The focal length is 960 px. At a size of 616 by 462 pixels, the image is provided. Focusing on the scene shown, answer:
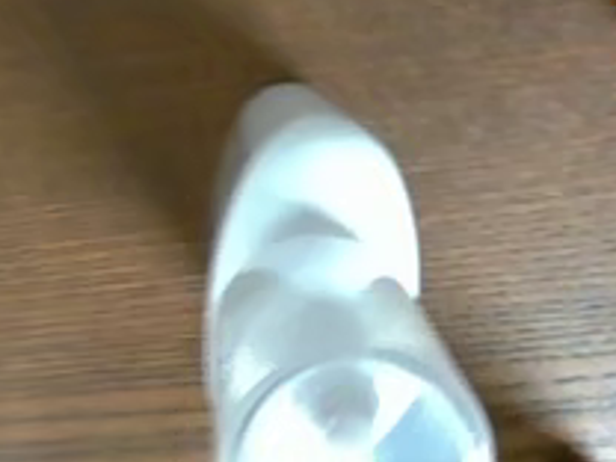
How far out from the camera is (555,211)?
24.9 cm

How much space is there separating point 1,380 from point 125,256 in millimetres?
47

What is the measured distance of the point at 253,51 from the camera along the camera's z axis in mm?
232

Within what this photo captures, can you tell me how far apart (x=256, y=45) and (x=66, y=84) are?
47mm

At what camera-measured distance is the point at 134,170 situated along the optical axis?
0.235 m

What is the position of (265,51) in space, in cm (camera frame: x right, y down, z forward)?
(-1.1, -4.3, 23.2)

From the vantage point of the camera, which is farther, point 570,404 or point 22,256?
point 570,404

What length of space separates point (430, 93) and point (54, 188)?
9.5 centimetres

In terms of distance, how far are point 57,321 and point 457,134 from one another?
11.0 cm

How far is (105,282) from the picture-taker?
0.788 feet

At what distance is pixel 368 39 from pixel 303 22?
1.6 centimetres

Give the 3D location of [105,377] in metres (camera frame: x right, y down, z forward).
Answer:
(-0.053, 0.038, 0.246)

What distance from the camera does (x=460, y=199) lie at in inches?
9.67

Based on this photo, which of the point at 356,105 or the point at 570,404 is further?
the point at 570,404

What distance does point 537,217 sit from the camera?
0.249m

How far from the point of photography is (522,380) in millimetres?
258

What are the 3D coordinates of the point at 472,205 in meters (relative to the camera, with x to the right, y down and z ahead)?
(0.040, -0.006, 0.246)

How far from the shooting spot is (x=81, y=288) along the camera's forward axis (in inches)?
9.44

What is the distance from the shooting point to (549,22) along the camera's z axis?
0.239 metres

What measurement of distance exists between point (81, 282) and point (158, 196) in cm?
3.0
